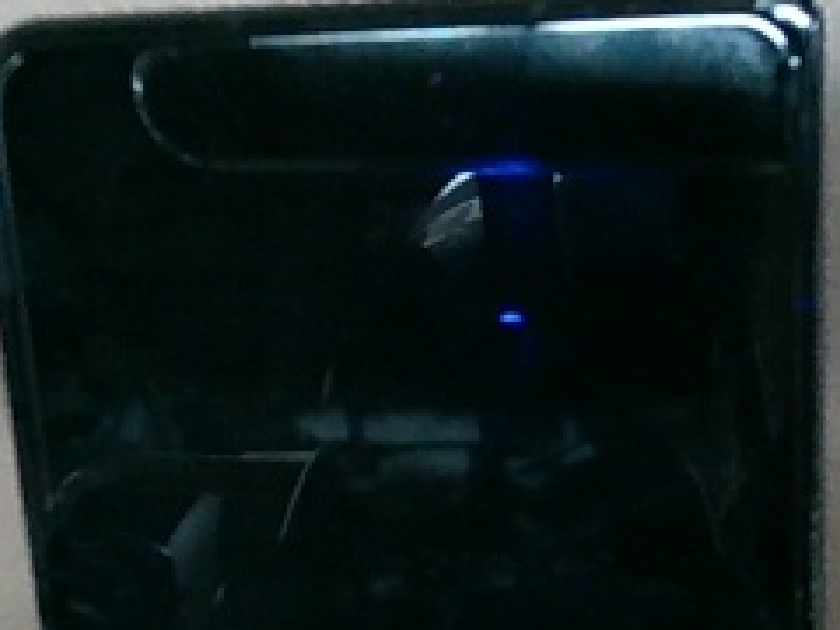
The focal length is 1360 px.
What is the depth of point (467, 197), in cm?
10.8
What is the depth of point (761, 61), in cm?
10.5
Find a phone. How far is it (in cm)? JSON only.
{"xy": [407, 313], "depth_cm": 11.1}
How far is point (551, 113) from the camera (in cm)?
10.6
